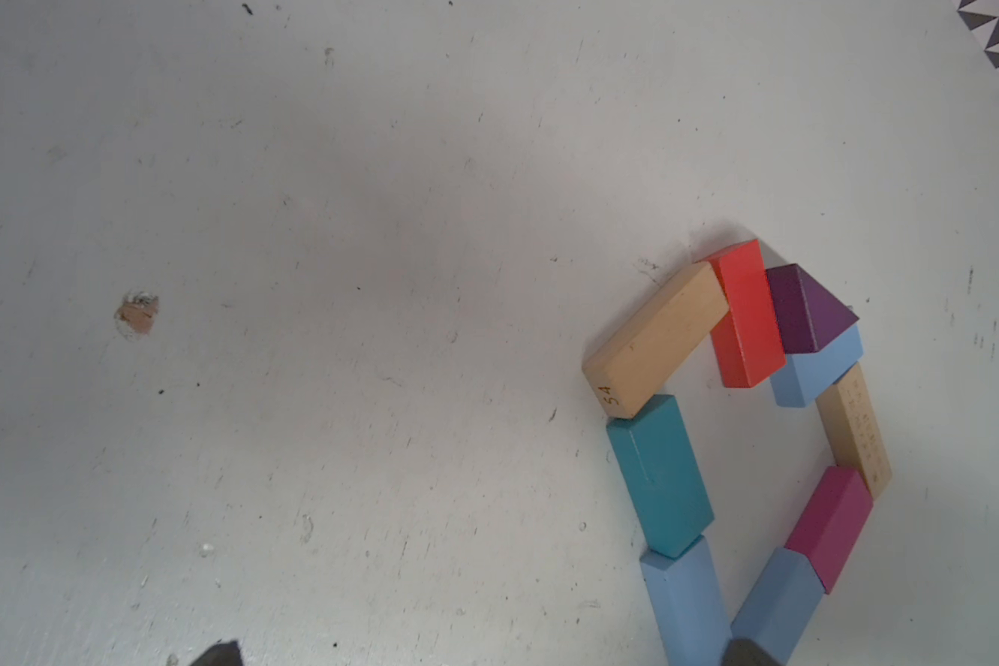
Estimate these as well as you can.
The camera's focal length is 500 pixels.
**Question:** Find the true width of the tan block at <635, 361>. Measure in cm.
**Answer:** The tan block at <635, 361>: about 2.9 cm.

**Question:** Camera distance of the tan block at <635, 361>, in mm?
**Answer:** 210 mm or so.

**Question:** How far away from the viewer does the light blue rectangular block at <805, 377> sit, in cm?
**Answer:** About 26.0 cm from the camera.

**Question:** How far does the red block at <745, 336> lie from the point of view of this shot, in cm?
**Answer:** Estimated at 23.9 cm.

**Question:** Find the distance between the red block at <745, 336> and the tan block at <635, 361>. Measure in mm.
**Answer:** Best guess: 71 mm.

